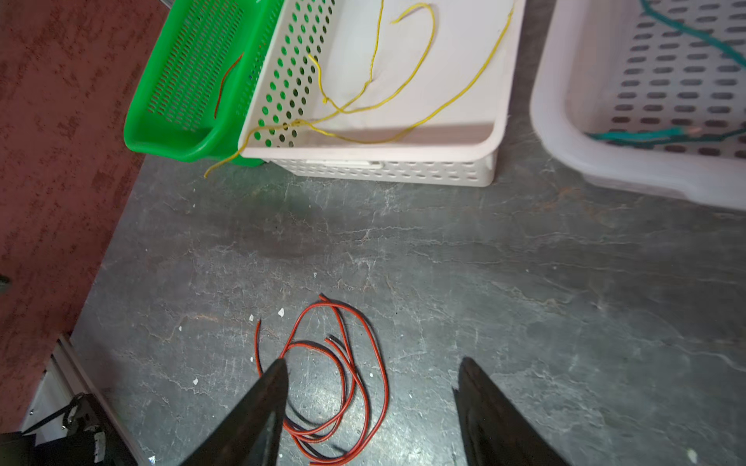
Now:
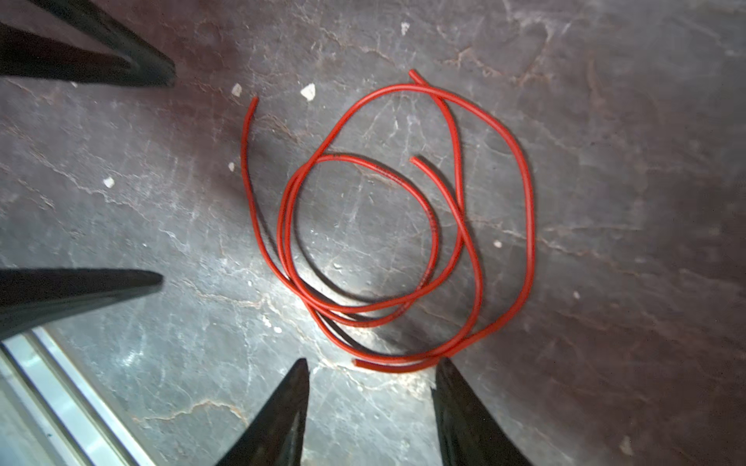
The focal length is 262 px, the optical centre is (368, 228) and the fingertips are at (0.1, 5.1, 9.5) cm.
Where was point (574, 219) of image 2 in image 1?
[399, 353]
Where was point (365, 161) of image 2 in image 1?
[308, 343]
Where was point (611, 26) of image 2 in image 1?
[390, 259]
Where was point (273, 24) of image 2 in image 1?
[263, 283]
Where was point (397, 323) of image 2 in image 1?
[335, 435]
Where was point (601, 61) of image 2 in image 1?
[390, 274]
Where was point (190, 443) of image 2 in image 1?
out of view
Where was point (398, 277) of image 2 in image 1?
[331, 406]
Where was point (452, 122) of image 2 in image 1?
[340, 316]
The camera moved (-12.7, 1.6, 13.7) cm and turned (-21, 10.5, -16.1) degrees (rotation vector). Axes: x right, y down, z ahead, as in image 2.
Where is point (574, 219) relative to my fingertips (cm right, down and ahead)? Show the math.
Match in image 1: (399, 353)
Lens distortion: small
Without the rotation = (399, 353) rotated by (21, -10.5, 16.1) degrees = (330, 247)
Shift in x = 330 - 574 = -244 px
Pixels from centre = 330 - 368 = -38 px
Depth = (focal length × move right - pixels from centre × move ahead) / shift = (262 × (-12.7) - (-38) × 13.7) / (-244) = (-3327.4 - (-520.6)) / (-244) = -2806.8 / (-244) = 11.5 cm
Right of the camera = (x - centre x) × depth / focal length = (574 - 368) × 11.5 / 262 = 9.0 cm
Down from the camera = (y - centre y) × depth / focal length = (219 - 228) × 11.5 / 262 = -0.4 cm
Offset = (right, down, depth) - fingertips = (9.0, -0.4, 11.5) - (0.1, 5.1, 9.5) = (8.9, -5.5, 2.0) cm
If I closed now, would that point be between the fingertips? no
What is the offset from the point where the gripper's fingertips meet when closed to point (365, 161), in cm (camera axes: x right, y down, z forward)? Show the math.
Match in image 1: (308, 343)
Lens distortion: small
Without the rotation = (308, 343) rotated by (21, -10.5, 16.1) degrees = (245, 218)
Shift in x = 245 - 365 = -120 px
Pixels from centre = 245 - 368 = -123 px
Depth = (focal length × move right - pixels from centre × move ahead) / shift = (262 × (-12.7) - (-123) × 13.7) / (-120) = (-3327.4 - (-1685.1)) / (-120) = -1642.3 / (-120) = 13.7 cm
Right of the camera ≈ -0.1 cm
Down from the camera ≈ -3.3 cm
Offset = (right, down, depth) - fingertips = (-0.1, -3.3, 13.7) - (0.1, 5.1, 9.5) = (-0.2, -8.4, 4.2) cm
If I closed now, would that point be between the fingertips? no
